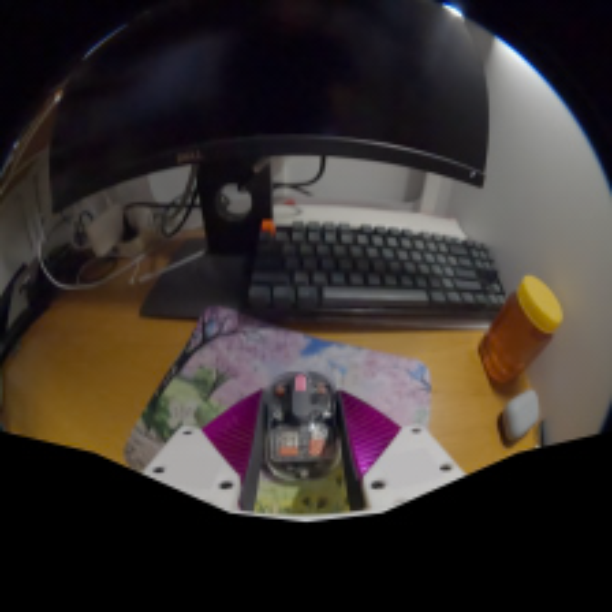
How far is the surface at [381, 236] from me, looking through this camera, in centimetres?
~29.4 cm.
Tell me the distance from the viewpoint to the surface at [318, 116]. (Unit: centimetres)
~14.5 cm.
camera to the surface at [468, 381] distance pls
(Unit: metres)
~0.219 m.
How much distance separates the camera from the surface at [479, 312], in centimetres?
~26.0 cm.
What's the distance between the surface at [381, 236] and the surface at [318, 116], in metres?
~0.184 m.
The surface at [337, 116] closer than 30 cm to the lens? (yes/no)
Yes.
